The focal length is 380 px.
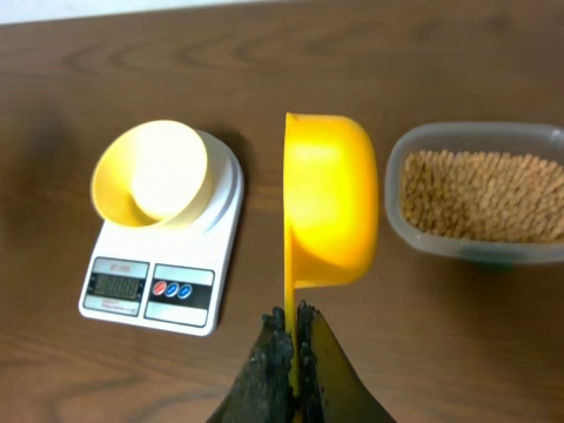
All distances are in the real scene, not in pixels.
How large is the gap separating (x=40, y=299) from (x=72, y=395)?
11.8 centimetres

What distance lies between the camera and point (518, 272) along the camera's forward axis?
34.1 cm

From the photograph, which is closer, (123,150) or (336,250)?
(336,250)

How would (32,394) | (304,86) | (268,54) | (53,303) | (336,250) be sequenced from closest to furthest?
(336,250), (32,394), (53,303), (304,86), (268,54)

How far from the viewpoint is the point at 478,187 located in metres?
0.327

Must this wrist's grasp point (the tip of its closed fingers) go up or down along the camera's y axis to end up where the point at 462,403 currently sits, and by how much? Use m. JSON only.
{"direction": "down", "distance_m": 0.122}

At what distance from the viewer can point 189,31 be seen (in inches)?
22.53

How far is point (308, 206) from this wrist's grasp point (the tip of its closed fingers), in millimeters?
37

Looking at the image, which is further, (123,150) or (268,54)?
(268,54)

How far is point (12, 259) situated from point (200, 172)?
0.285 m

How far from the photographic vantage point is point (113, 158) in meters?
0.389

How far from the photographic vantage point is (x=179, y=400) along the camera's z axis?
352mm

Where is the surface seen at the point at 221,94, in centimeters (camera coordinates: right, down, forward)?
(-8.0, -15.5, 50.4)

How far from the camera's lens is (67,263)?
44.0 cm

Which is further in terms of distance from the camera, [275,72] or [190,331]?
[275,72]

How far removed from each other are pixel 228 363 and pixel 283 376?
31.2cm

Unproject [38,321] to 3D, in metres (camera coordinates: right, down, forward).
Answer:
(-0.267, 0.120, 0.416)

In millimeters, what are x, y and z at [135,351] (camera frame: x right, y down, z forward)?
(-146, 140, 380)

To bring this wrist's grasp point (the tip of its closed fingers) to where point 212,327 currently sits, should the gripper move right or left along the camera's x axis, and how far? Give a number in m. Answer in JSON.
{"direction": "left", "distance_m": 0.066}

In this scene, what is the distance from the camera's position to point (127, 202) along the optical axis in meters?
0.395

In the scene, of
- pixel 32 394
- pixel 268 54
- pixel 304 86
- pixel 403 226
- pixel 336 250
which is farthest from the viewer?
pixel 268 54

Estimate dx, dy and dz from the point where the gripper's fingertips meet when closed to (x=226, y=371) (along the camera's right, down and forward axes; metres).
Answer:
(-0.052, 0.115, 0.260)

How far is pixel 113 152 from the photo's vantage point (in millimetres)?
388

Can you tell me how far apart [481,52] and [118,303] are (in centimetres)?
50.0

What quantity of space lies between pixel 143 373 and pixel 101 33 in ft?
1.750

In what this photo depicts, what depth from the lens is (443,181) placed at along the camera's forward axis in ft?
1.096

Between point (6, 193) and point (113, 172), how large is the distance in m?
0.228
